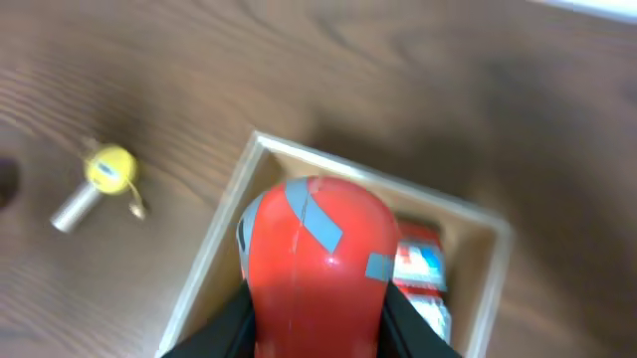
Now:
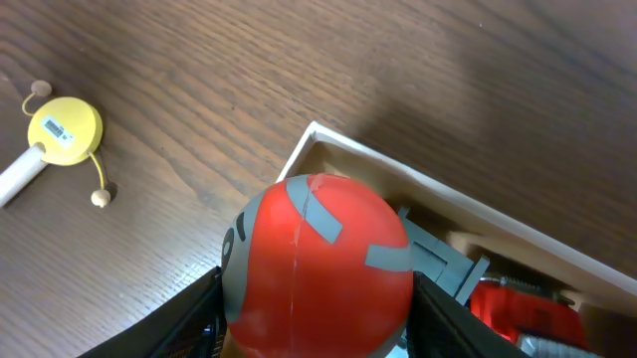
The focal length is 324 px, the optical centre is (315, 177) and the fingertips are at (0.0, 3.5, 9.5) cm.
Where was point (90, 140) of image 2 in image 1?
[127, 173]
